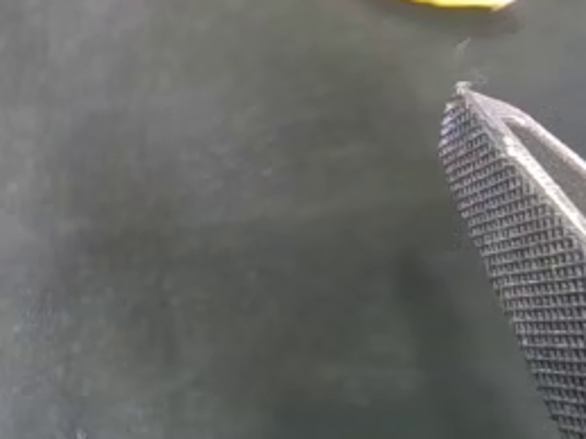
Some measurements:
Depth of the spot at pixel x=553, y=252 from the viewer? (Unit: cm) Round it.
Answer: About 10 cm from the camera.
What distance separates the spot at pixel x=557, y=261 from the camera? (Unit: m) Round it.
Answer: About 0.10 m from the camera.
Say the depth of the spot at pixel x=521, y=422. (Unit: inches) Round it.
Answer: Looks like 9 in.
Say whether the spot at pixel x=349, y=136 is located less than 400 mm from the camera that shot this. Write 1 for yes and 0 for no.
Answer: 1
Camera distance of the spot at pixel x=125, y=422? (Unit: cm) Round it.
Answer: Around 20 cm.
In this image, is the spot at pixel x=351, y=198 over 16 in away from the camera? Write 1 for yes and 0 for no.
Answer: 0
